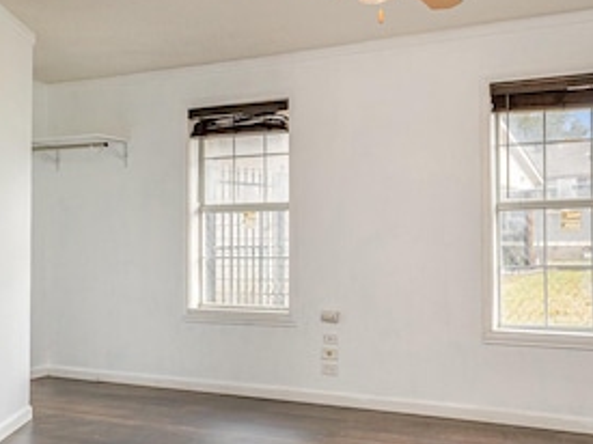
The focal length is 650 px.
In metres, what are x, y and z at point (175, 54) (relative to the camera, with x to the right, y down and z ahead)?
(-0.82, -1.19, 5.01)

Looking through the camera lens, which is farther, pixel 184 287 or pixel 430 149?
pixel 184 287

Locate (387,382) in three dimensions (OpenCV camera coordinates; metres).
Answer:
(0.62, 1.09, 4.30)

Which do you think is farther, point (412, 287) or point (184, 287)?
point (184, 287)

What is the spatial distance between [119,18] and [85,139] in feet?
4.85

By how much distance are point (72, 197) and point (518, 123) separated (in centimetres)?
374

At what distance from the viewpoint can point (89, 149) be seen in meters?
5.78

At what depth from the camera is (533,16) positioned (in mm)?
3795

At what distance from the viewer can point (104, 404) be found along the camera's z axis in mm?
4839

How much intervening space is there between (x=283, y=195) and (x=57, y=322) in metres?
2.35

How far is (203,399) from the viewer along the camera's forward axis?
4.83 metres

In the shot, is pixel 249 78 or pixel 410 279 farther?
pixel 249 78

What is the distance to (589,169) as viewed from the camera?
3688 mm

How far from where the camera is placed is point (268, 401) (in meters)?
4.70

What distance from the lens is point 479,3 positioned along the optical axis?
12.0ft

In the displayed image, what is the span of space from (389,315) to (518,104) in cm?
162

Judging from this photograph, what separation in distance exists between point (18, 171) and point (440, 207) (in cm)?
258

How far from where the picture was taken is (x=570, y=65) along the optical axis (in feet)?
12.2

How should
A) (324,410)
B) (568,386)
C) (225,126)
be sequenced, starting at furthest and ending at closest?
(225,126) → (324,410) → (568,386)

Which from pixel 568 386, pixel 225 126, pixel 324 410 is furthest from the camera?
pixel 225 126

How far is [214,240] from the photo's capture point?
208 inches

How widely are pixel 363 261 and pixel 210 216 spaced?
4.72ft

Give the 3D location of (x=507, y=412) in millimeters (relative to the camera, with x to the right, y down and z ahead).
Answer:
(1318, 1194, 3808)
